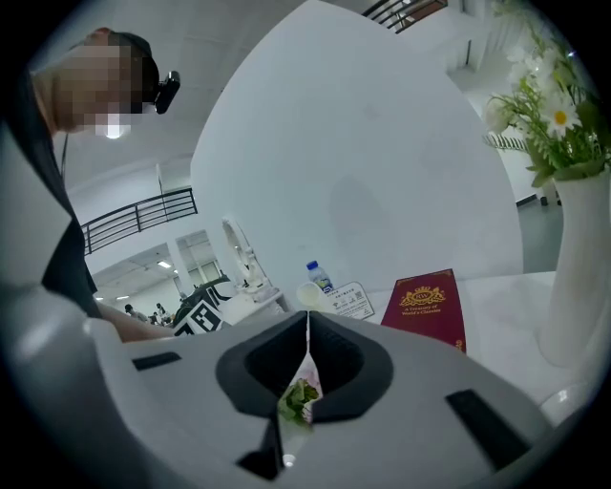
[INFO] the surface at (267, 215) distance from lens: 84cm
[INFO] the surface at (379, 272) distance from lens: 47cm
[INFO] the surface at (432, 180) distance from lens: 28cm
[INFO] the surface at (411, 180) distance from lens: 32cm
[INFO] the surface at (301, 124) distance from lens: 48cm
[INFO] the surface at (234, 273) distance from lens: 181cm
